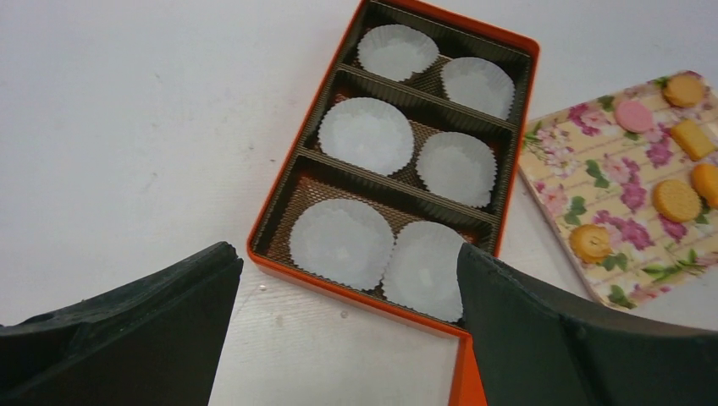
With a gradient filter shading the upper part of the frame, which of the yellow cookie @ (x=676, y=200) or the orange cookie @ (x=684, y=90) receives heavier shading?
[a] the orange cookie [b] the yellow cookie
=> [a] the orange cookie
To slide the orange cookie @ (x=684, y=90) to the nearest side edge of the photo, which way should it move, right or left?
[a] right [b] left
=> [a] right
